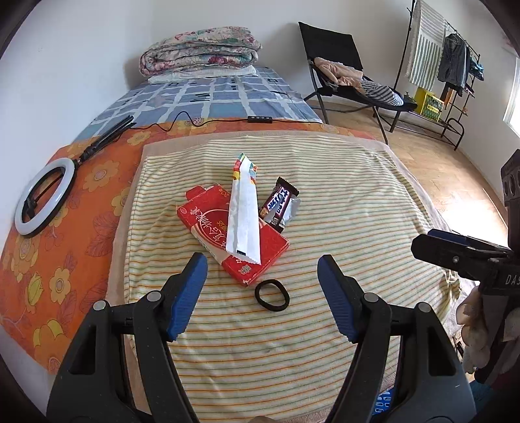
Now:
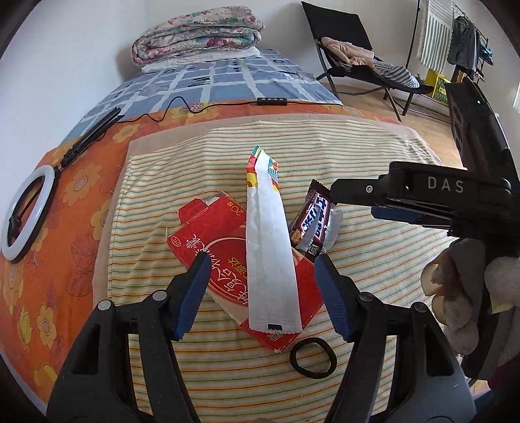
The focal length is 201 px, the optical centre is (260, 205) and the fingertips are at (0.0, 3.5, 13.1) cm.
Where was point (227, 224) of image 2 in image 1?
[218, 202]
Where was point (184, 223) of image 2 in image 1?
[189, 200]
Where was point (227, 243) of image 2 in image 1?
[216, 212]
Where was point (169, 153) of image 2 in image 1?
[177, 156]
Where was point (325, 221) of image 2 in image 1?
[285, 204]
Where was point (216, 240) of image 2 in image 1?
[210, 210]
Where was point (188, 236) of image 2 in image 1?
[192, 207]
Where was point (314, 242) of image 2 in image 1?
[275, 216]
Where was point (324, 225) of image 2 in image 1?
[284, 207]
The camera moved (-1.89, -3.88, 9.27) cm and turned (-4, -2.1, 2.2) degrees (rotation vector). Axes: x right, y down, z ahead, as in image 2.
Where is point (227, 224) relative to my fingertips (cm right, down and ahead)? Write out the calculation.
In image 1: (218, 202)
Lens distortion: small
Corrected for the turn = (218, 202) rotated by (4, 2.1, -2.2) degrees = (225, 189)
Shift in y = 189 - 224 = -35 px
Pixels from centre = 189 - 205 = -16 px
Depth = (focal length * move down - pixels from centre * move ahead) / shift = (201 * (-3.88) - (-16) * 9.27) / (-35) = (-779.88 - (-148.32)) / (-35) = -631.56 / (-35) = 18.0 cm
Right of the camera = (x - centre x) * depth / focal length = (227 - 260) * 18.0 / 201 = -3.0 cm
Down from the camera = (y - centre y) * depth / focal length = (224 - 205) * 18.0 / 201 = 1.7 cm
From the fingertips = (right, down, depth) - fingertips = (-3.0, 1.7, 18.0) - (0.0, 3.5, 13.1) = (-3.0, -1.8, 4.9) cm
Between the fingers? no
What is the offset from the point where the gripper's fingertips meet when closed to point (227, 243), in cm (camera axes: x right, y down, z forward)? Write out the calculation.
In image 1: (216, 212)
Lens distortion: small
Corrected for the turn = (216, 212) rotated by (4, 2.1, -2.2) degrees = (224, 199)
Shift in y = 199 - 243 = -44 px
Pixels from centre = 199 - 205 = -6 px
Depth = (focal length * move down - pixels from centre * move ahead) / shift = (201 * (-3.88) - (-6) * 9.27) / (-44) = (-779.88 - (-55.62)) / (-44) = -724.26 / (-44) = 16.5 cm
Right of the camera = (x - centre x) * depth / focal length = (227 - 260) * 16.5 / 201 = -2.7 cm
Down from the camera = (y - centre y) * depth / focal length = (243 - 205) * 16.5 / 201 = 3.1 cm
From the fingertips = (right, down, depth) - fingertips = (-2.7, 3.1, 16.5) - (0.0, 3.5, 13.1) = (-2.7, -0.4, 3.4) cm
Between the fingers? no
